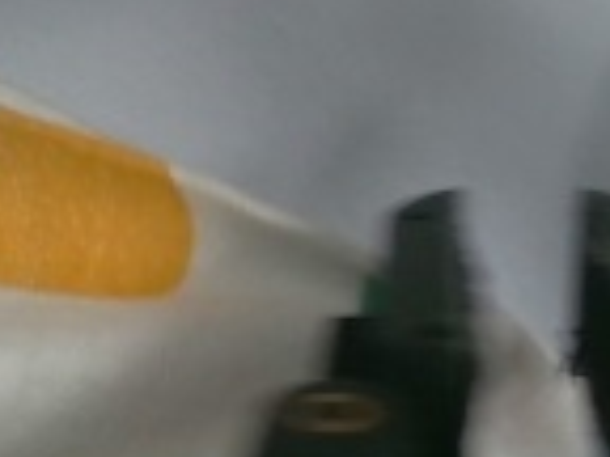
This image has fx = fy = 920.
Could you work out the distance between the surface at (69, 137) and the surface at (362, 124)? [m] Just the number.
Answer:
0.047
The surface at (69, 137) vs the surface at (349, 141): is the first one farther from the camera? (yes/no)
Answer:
no
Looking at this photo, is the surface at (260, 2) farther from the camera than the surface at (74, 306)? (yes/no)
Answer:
yes
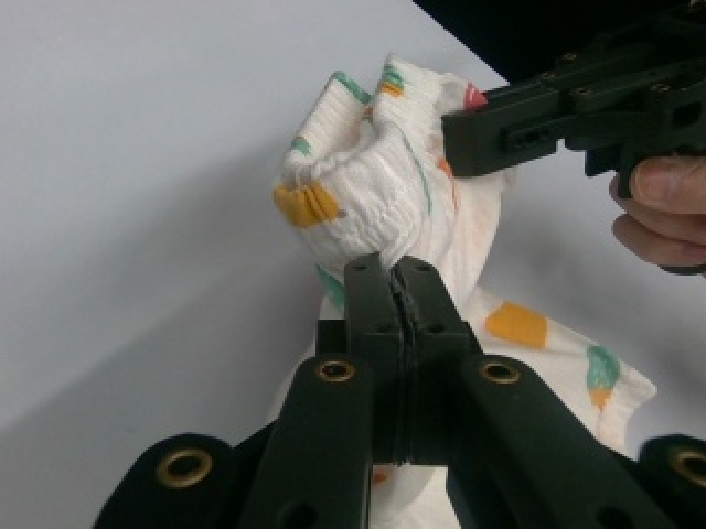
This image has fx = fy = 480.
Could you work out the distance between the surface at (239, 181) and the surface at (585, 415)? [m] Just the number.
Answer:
0.194
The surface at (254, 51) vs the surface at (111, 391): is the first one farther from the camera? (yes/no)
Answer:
yes
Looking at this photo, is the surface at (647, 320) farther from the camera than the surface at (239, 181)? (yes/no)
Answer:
yes
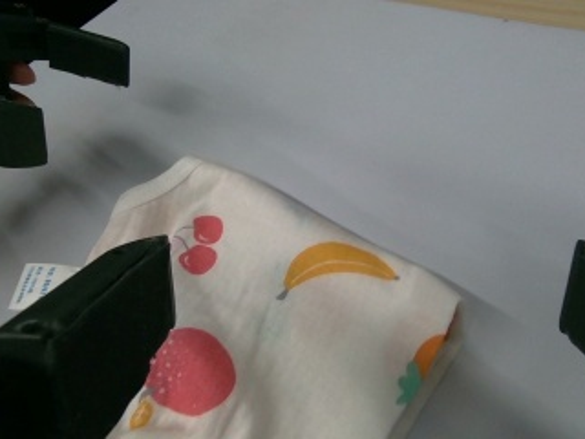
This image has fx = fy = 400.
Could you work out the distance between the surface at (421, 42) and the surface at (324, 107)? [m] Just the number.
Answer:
0.075
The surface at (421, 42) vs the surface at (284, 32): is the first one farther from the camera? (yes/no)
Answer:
no
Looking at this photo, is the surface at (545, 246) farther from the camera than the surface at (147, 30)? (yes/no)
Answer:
no
